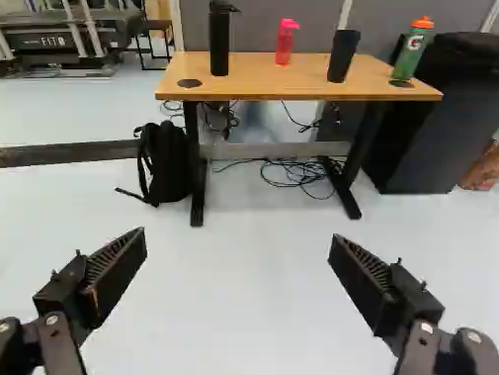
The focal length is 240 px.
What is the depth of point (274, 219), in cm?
121.7
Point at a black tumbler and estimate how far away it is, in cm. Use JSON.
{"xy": [345, 38], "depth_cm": 76.7}
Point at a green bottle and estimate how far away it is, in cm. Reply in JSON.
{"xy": [418, 38], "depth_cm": 80.8}
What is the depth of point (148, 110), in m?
2.145
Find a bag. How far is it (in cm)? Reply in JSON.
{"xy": [163, 144], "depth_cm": 112.5}
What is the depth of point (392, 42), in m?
1.222
